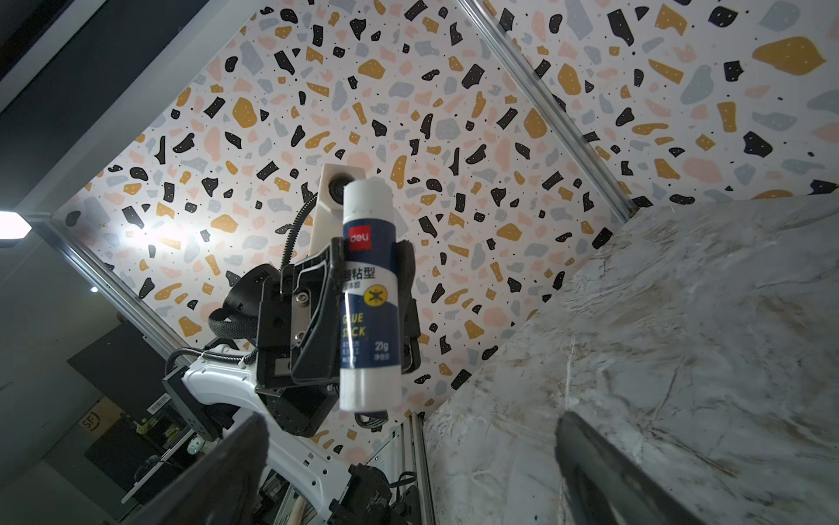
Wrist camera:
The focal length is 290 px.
### Would the tool's pointing direction hit within 0.05 metres of the glue stick seen at (370,290)? Return JSON.
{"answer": true}

### Still short of the glue stick seen at (370,290) after the jaws advance 0.09 metres straight ahead? Return JSON.
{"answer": false}

